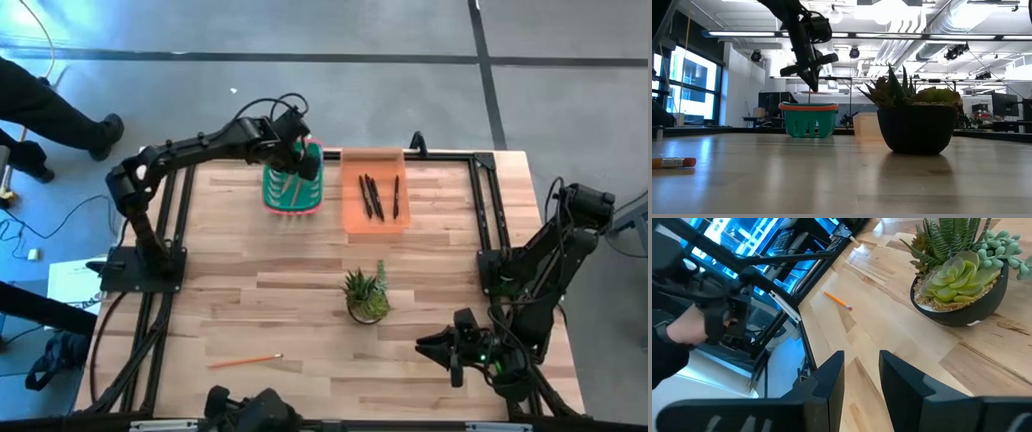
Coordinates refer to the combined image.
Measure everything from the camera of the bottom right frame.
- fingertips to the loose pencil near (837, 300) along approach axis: 41 centimetres.
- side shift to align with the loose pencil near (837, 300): 3 centimetres to the left.
